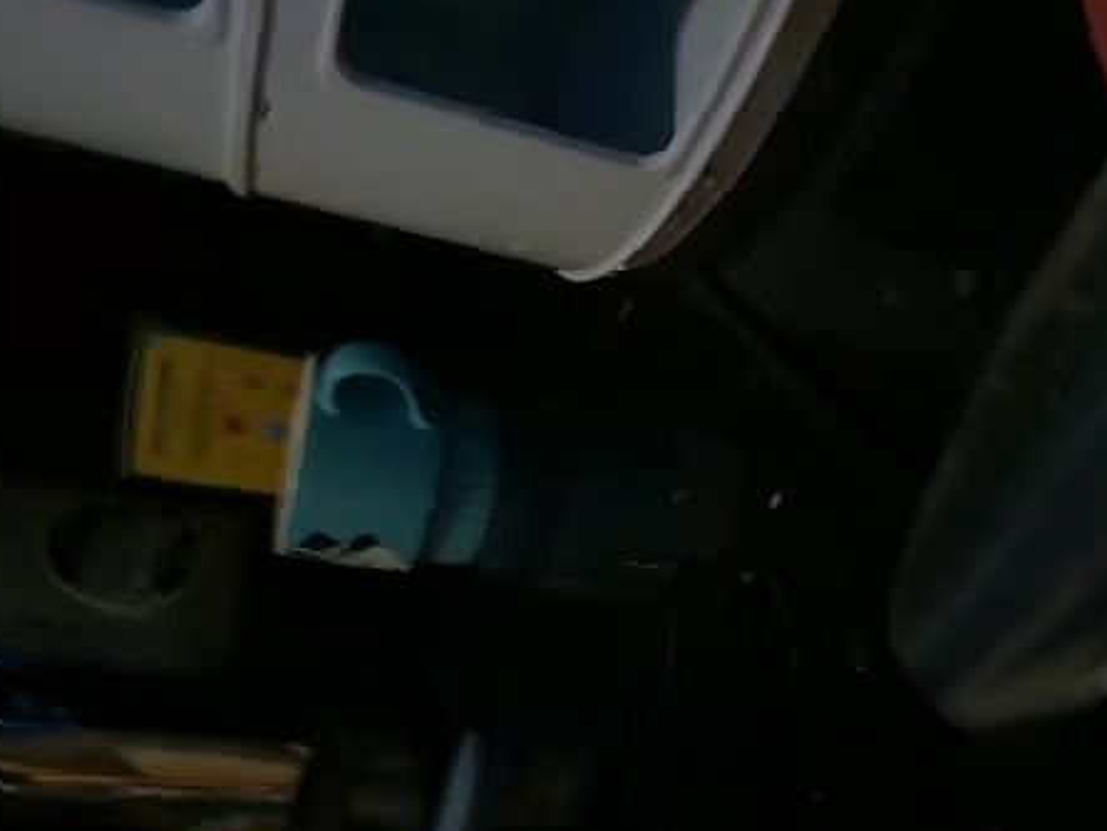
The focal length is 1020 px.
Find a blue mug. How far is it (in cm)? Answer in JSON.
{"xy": [380, 487], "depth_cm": 41.2}
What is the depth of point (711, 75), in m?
0.231
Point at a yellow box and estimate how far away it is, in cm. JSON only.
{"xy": [214, 405], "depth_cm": 50.8}
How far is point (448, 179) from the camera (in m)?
0.254
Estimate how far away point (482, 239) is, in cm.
28.4
